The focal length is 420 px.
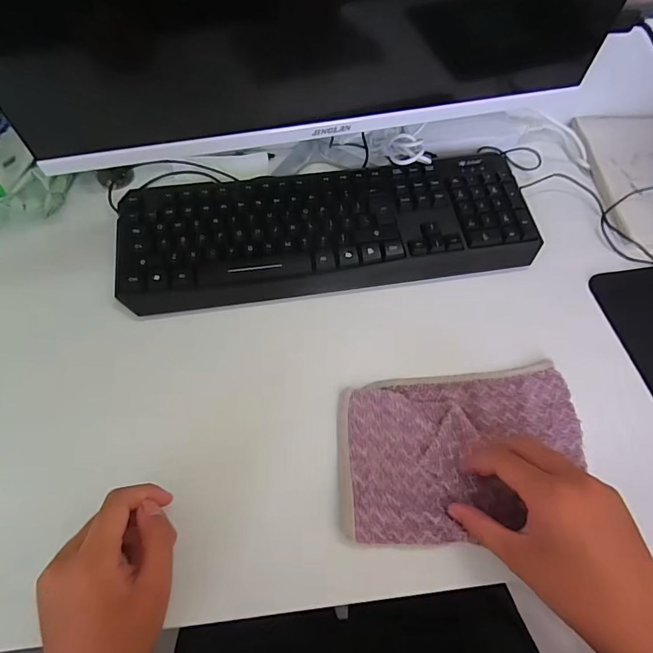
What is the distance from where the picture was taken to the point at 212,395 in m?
0.404

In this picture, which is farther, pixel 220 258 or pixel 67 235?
pixel 67 235

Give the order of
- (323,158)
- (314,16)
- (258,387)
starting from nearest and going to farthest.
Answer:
(258,387) → (323,158) → (314,16)

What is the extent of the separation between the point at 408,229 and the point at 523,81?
33.8cm

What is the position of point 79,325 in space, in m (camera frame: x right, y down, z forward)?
(-0.344, -0.001, 0.582)

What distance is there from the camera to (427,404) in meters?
0.363

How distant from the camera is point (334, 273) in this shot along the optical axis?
42.4 centimetres

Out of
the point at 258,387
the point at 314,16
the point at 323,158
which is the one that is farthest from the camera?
the point at 314,16

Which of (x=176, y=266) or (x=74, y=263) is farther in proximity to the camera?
(x=74, y=263)

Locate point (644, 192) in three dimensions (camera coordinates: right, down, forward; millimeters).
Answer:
(370, -156, 486)

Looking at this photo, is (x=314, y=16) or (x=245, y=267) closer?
(x=245, y=267)

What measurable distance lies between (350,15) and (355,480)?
66.1 centimetres

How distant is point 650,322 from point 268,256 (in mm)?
379

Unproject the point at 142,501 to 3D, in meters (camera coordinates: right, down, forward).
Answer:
(-0.127, 0.121, 0.289)

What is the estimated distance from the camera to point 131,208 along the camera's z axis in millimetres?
446

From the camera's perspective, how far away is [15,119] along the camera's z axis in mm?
355

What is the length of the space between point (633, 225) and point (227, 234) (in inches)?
17.50

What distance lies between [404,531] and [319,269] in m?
0.247

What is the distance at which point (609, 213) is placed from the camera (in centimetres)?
47.8

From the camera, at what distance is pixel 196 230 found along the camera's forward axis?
43.4 cm

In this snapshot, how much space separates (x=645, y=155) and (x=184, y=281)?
57.5 centimetres

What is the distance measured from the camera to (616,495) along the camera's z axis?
0.895ft

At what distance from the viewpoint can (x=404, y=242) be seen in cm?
43.5
